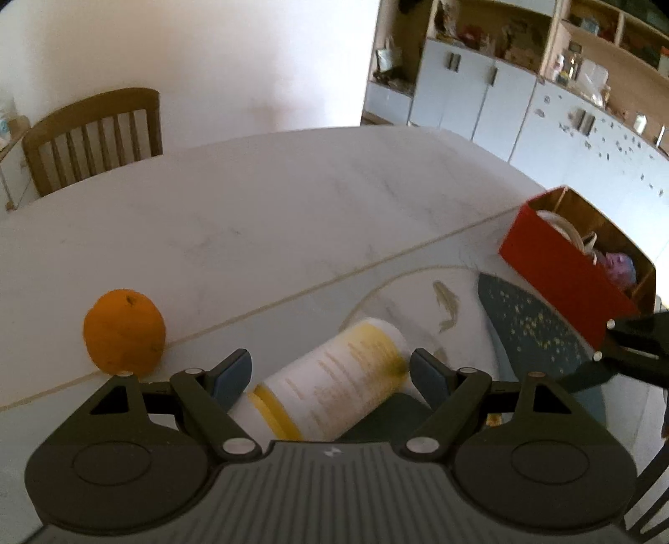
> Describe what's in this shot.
A black two-fingered gripper is over a pale table with a white and yellow container, an orange and an open red box on it, with a chair and white cabinets behind.
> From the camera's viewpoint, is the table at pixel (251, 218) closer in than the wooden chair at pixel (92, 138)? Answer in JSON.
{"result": true}
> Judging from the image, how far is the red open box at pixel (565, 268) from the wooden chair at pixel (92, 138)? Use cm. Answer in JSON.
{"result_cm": 109.8}
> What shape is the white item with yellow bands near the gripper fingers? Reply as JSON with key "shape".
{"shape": "cylinder"}
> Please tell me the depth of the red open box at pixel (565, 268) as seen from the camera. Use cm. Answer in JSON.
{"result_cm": 23.1}
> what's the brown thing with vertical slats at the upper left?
It's a wooden chair.
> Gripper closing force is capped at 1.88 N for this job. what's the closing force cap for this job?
The closing force cap is 1.88 N.
